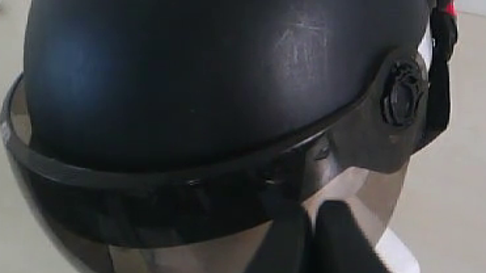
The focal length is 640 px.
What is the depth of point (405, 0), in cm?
32.4
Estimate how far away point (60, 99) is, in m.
0.288
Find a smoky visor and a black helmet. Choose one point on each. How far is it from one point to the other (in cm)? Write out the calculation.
Smoky visor: at (168, 239), depth ≈ 28.3 cm
Black helmet: at (241, 33), depth ≈ 27.0 cm
Difference in the image plane ≈ 9.5 cm
Depth difference = 28.3 - 27.0 = 1.3 cm
Straight-line distance = sqrt(difference in the image plane^2 + depth difference^2) = sqrt(9.5^2 + 1.3^2) = 9.6 cm
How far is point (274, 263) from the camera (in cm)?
9.2
